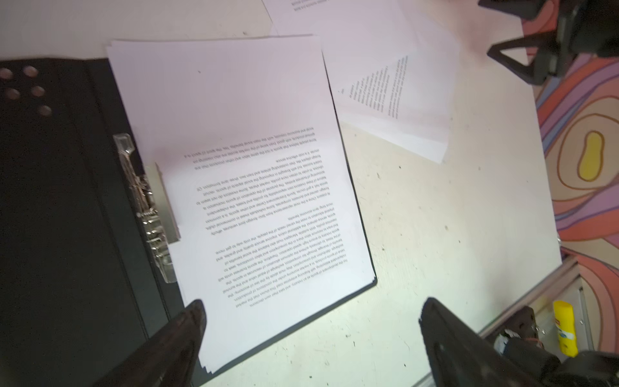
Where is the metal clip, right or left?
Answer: left
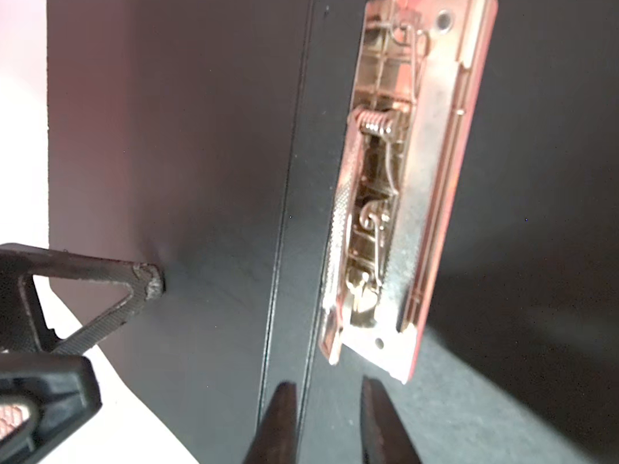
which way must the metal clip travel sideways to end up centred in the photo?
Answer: left
